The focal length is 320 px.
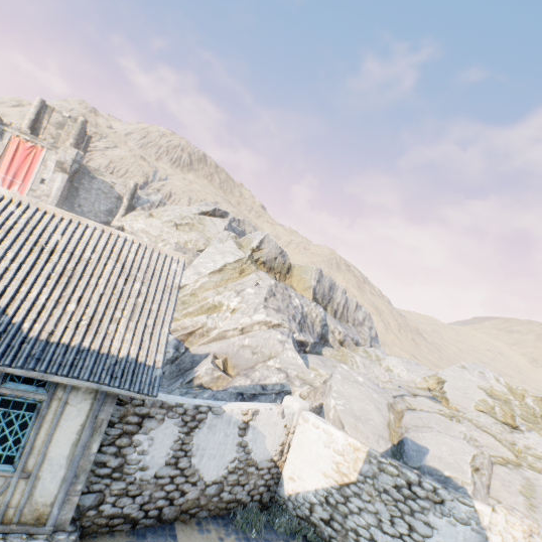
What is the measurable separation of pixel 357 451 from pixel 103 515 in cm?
672

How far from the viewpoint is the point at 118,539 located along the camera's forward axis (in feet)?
23.9

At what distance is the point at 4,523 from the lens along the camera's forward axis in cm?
605

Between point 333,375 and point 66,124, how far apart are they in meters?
43.0

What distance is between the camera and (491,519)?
26.8ft

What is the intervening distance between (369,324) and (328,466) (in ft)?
101

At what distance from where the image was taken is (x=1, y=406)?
5915 mm

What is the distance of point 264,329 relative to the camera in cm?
1871

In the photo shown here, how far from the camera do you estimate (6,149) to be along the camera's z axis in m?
31.6

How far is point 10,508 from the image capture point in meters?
6.07

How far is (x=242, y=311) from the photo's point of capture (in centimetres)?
2073

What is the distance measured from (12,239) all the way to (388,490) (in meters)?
11.4

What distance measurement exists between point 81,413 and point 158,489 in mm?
3048

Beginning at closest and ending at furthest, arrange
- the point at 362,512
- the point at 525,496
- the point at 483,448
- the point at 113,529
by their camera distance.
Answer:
the point at 113,529
the point at 362,512
the point at 525,496
the point at 483,448

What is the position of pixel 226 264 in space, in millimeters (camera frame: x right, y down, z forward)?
(-4262, -630, 30230)

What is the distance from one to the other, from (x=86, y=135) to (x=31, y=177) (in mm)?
13023

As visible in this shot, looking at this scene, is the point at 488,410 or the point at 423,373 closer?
the point at 488,410

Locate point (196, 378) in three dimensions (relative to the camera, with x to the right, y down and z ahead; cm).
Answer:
(-366, 526, 1597)

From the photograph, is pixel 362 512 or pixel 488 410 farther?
pixel 488 410

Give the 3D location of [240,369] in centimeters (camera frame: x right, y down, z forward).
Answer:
(-161, 506, 1687)

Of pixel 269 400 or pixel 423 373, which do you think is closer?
pixel 269 400

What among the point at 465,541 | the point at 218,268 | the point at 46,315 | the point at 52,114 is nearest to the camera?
the point at 46,315

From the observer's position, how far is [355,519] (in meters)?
9.43
